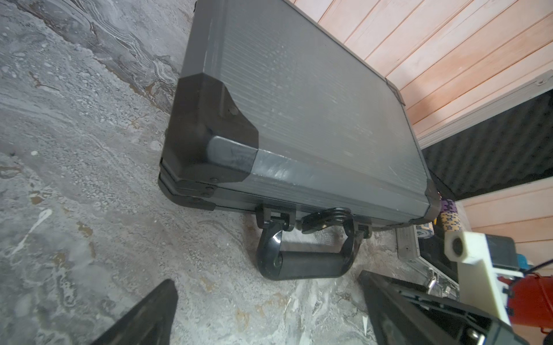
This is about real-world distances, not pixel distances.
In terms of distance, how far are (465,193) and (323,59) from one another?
1.633ft

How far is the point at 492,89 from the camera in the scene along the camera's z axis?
493mm

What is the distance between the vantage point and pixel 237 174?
0.113 meters

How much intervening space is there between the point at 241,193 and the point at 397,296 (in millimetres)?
100

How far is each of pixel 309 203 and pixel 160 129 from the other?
157 mm

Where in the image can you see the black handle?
[302, 264]

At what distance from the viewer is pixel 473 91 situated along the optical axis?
50.4 cm

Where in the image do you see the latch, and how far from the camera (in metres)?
(326,219), 0.183 metres

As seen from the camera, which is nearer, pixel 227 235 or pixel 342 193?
pixel 342 193

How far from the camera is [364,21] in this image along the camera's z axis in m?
0.419

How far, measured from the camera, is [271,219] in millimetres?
164

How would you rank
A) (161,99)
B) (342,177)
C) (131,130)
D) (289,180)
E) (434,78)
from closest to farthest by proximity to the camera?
(289,180) < (342,177) < (131,130) < (161,99) < (434,78)

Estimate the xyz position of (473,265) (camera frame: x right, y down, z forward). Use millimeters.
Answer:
(206, 84, 197)

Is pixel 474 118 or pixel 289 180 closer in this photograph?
pixel 289 180

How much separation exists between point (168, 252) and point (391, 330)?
155 mm

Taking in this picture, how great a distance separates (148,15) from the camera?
0.231m

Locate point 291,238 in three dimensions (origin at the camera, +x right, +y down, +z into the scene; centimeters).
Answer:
(2.3, 6.7, 22.4)

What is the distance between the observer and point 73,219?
0.445 ft

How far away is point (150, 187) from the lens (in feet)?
0.551
